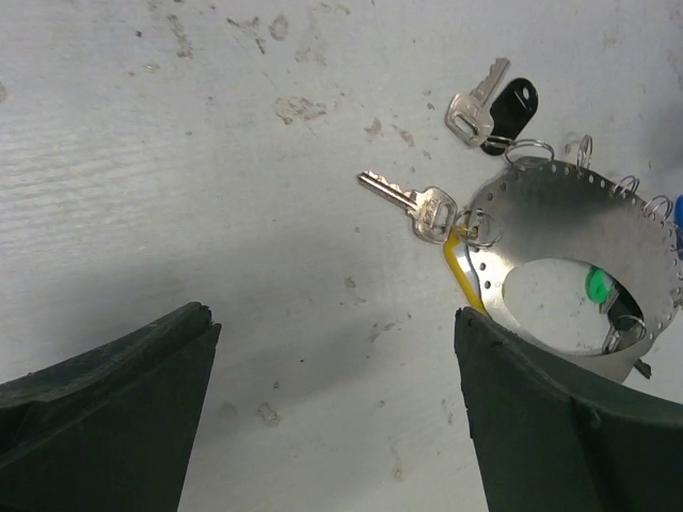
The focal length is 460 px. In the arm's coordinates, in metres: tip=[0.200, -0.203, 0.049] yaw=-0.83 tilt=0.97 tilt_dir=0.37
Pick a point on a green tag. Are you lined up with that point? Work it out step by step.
Green tag: at (597, 284)
Going straight down, the gripper lands at: (287, 303)
Gap right in the image ≈ 0.188 m
Gap up in the image ≈ 0.004 m
Image right, in the arm's axes = (cos(yaw), sin(yaw)) = (cos(-0.83), sin(-0.83)) = (0.675, -0.738)
Image up, in the arm's axes = (-sin(yaw), cos(yaw)) = (0.738, 0.675)
Move = gap right · image right + gap up · image up = 0.188 · (0.675, -0.738) + 0.004 · (0.738, 0.675) = (0.130, -0.136) m
New position = tip + move = (0.200, -0.203) + (0.130, -0.136) = (0.330, -0.339) m
Distance to move = √(0.130² + (-0.136)²) = 0.188 m
Lined up (within 0.02 m)? 0.188 ≥ 0.02, so no
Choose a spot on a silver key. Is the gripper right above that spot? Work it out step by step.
Silver key: at (411, 202)
Going straight down, the gripper lands at: (287, 303)
Gap right in the image ≈ 0.058 m
Gap up in the image ≈ 0.044 m
Image right, in the arm's axes = (cos(yaw), sin(yaw)) = (cos(-0.83), sin(-0.83)) = (0.675, -0.738)
Image up, in the arm's axes = (-sin(yaw), cos(yaw)) = (0.738, 0.675)
Move = gap right · image right + gap up · image up = 0.058 · (0.675, -0.738) + 0.044 · (0.738, 0.675) = (0.072, -0.013) m
New position = tip + move = (0.200, -0.203) + (0.072, -0.013) = (0.272, -0.216) m
Distance to move = √(0.072² + (-0.013)²) = 0.073 m
Lined up (within 0.02 m)? 0.073 ≥ 0.02, so no
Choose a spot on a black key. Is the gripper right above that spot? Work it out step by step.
Black key: at (510, 107)
Going straight down, the gripper lands at: (287, 303)
Gap right in the image ≈ 0.116 m
Gap up in the image ≈ 0.096 m
Image right, in the arm's axes = (cos(yaw), sin(yaw)) = (cos(-0.83), sin(-0.83)) = (0.675, -0.738)
Image up, in the arm's axes = (-sin(yaw), cos(yaw)) = (0.738, 0.675)
Move = gap right · image right + gap up · image up = 0.116 · (0.675, -0.738) + 0.096 · (0.738, 0.675) = (0.149, -0.021) m
New position = tip + move = (0.200, -0.203) + (0.149, -0.021) = (0.349, -0.224) m
Distance to move = √(0.149² + (-0.021)²) = 0.150 m
Lined up (within 0.02 m)? 0.150 ≥ 0.02, so no
